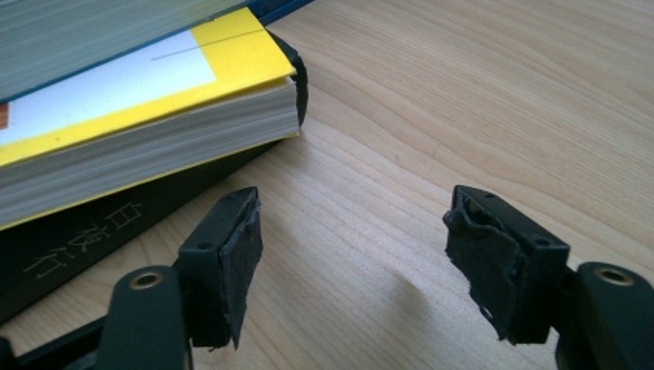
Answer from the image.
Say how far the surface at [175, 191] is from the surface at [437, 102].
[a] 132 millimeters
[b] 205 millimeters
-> [a] 132 millimeters
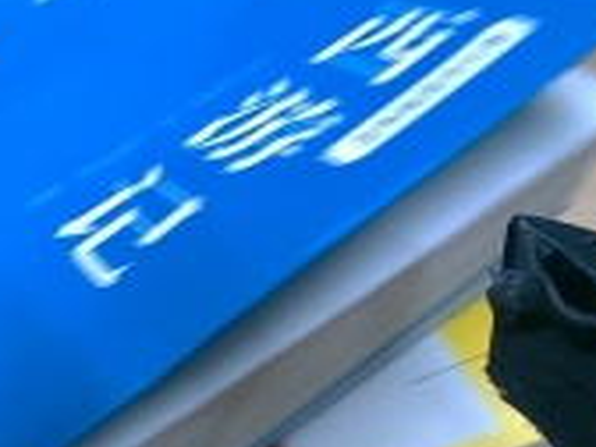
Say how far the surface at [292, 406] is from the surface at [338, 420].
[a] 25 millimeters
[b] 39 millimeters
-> [a] 25 millimeters
